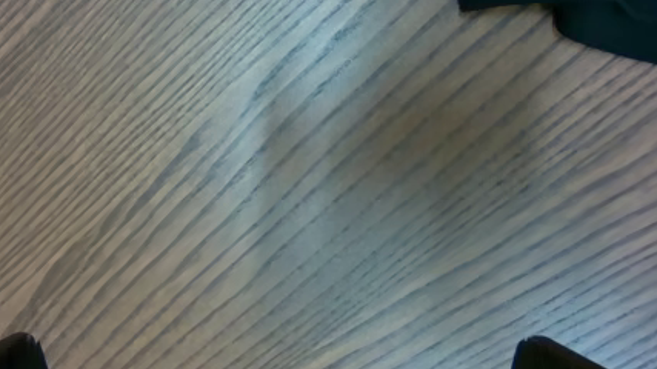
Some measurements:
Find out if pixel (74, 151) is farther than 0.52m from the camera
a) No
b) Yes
a

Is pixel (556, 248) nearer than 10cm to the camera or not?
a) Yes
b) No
b

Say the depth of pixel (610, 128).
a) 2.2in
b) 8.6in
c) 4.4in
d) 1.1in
b

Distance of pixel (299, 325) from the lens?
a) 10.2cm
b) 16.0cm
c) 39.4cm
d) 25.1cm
d

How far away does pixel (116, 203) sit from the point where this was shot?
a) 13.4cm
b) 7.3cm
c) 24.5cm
c

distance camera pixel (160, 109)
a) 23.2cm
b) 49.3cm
a

